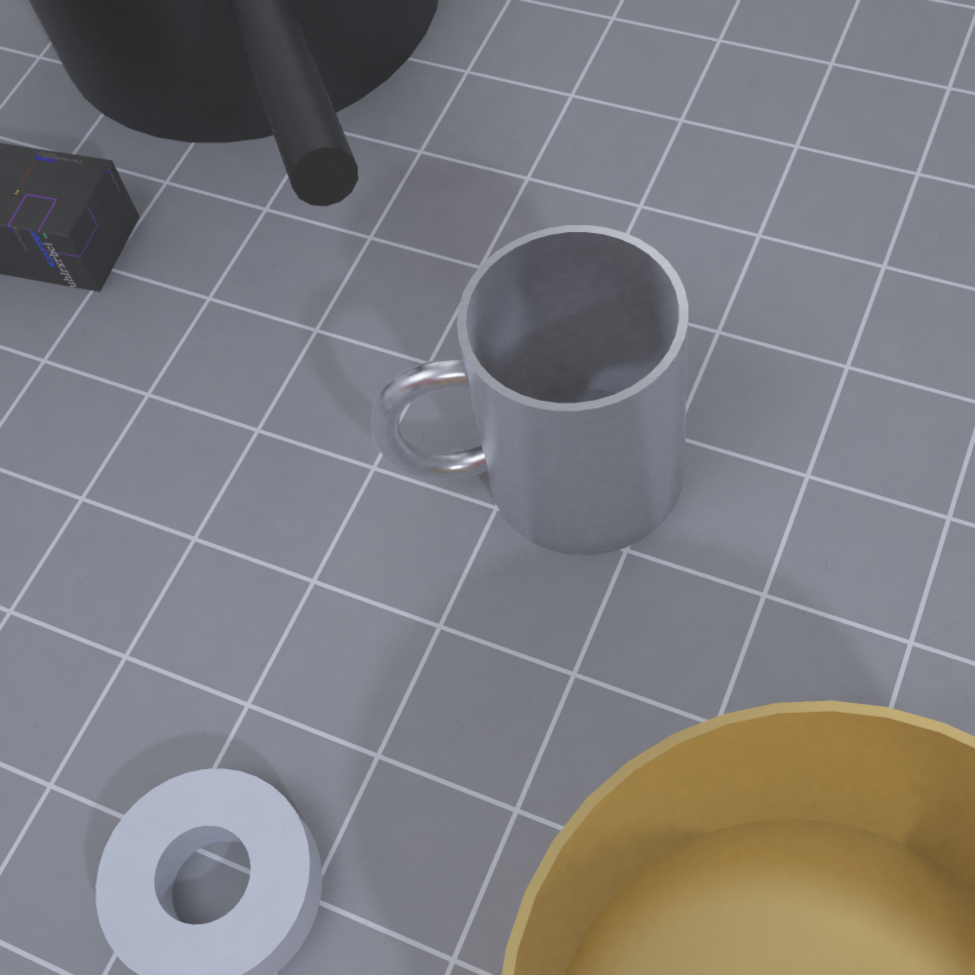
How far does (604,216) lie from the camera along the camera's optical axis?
23.22 inches

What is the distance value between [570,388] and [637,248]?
9.6cm

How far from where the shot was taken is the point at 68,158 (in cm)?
59.0

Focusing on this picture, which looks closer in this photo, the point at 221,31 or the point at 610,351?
the point at 610,351

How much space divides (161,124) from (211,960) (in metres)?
0.382

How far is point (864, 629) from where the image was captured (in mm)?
483

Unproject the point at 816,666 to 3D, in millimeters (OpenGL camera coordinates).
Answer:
(115, -62, -478)

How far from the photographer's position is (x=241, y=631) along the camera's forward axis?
1.671 ft

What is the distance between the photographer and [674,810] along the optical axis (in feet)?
1.365

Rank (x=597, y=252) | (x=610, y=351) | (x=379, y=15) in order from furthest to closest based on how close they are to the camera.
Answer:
(x=379, y=15)
(x=610, y=351)
(x=597, y=252)

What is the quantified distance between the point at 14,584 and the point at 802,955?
31.9 centimetres

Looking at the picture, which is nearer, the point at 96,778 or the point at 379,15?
the point at 96,778

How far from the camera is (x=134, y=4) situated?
0.568 meters

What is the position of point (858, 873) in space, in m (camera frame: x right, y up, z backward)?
(0.118, -0.123, -0.437)

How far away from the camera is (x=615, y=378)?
531mm

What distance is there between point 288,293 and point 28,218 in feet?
0.366

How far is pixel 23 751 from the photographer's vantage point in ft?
1.623

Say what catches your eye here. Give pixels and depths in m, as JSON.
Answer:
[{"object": "mug", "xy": [564, 348], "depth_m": 0.517}]
